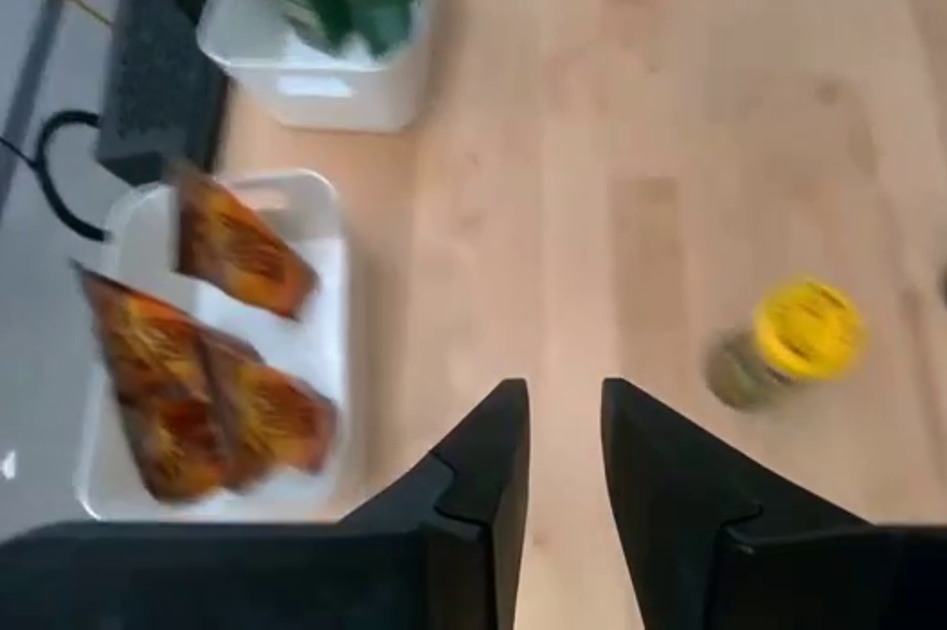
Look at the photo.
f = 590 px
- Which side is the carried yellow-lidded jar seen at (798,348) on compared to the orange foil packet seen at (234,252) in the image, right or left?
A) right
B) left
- A)
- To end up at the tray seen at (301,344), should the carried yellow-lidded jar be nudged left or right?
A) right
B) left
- B)
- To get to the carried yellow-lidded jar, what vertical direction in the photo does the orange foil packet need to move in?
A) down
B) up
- A)
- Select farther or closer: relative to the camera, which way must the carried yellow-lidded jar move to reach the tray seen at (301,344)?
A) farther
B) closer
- A)
